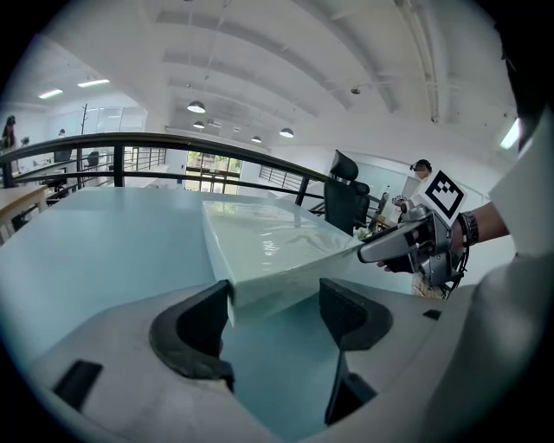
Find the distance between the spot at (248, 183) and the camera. About 0.96 m
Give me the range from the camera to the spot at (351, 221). About 0.99 m
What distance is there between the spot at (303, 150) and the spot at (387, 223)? About 5.03 m
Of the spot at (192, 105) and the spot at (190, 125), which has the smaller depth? The spot at (192, 105)
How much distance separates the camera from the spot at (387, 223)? About 1.52 m
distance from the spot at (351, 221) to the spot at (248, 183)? About 0.89 m
